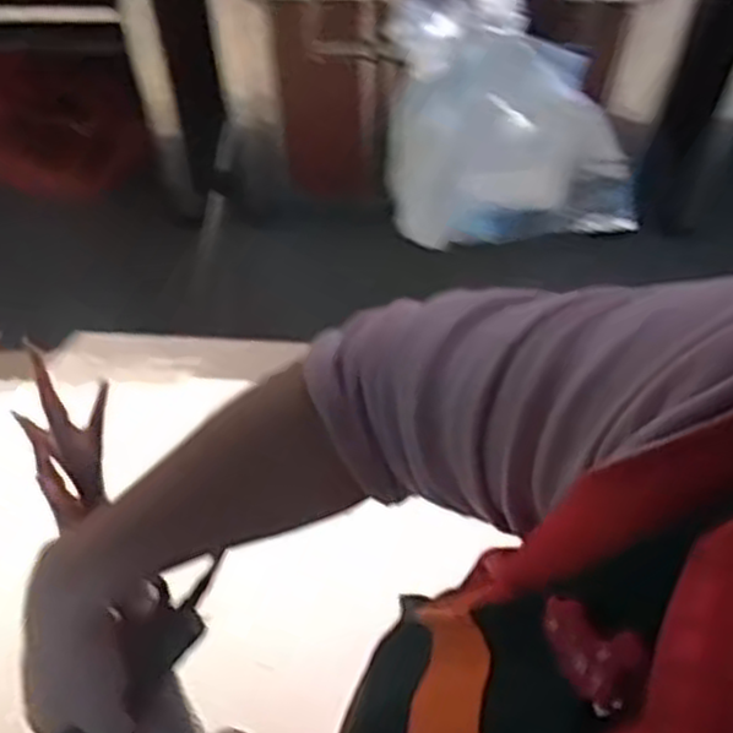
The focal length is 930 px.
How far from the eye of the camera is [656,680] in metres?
0.228

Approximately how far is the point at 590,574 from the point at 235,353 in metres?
1.516

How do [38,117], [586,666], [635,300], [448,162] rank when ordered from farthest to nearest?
[38,117] > [448,162] > [635,300] > [586,666]

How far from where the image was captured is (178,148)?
5.999ft

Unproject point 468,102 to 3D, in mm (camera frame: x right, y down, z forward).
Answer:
(148, -385, 1344)

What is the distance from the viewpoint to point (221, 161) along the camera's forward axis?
1.869m

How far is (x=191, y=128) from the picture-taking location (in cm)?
177.6

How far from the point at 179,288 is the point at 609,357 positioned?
2006 millimetres

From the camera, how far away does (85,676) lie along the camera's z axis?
50.1cm

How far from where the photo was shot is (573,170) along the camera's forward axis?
1.397 metres

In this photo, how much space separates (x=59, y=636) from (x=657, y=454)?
1.162ft

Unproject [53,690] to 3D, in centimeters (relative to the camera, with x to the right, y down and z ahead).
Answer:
(-16.9, 17.5, 50.1)

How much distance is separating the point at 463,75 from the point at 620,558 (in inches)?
45.69

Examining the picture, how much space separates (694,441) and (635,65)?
1.565 meters

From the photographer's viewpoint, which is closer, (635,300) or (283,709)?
(635,300)

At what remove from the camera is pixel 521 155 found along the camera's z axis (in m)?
1.381

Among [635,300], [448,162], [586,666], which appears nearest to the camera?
[586,666]

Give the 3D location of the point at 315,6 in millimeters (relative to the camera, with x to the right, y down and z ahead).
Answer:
(-78, -553, 1394)

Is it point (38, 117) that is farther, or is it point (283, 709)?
point (38, 117)

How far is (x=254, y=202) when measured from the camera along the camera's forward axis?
6.400ft

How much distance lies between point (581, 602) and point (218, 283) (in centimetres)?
199.1

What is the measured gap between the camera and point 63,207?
205.7 centimetres

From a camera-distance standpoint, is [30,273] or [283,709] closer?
[283,709]
